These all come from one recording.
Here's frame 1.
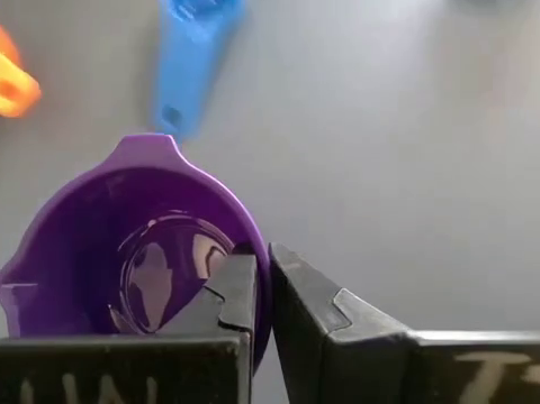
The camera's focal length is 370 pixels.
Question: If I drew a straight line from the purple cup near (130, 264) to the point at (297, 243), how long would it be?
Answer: Straight line: 3.6 inches.

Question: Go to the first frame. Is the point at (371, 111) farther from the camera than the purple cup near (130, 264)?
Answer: Yes

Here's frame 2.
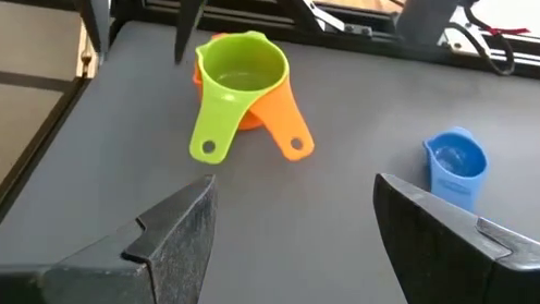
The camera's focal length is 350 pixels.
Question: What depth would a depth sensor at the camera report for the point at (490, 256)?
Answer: Somewhere near 2.4 inches.

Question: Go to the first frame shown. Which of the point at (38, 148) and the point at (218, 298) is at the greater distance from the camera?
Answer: It would be the point at (38, 148).

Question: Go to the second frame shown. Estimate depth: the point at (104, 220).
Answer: Approximately 10.6 inches.

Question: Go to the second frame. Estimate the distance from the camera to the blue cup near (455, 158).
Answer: I'd estimate 12.9 inches.

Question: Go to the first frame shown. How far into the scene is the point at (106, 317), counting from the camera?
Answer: Somewhere near 4.9 inches.

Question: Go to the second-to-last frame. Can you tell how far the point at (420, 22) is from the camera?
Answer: Its depth is about 9.5 inches.

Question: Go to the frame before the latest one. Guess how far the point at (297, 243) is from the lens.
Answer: It's roughly 7.6 inches from the lens.

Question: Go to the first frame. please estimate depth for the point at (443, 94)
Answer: The point at (443, 94) sits about 8.6 inches away.

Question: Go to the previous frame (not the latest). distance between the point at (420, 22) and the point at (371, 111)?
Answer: Close to 3.0 inches.

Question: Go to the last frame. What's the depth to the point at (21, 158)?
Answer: The depth is 11.6 inches.

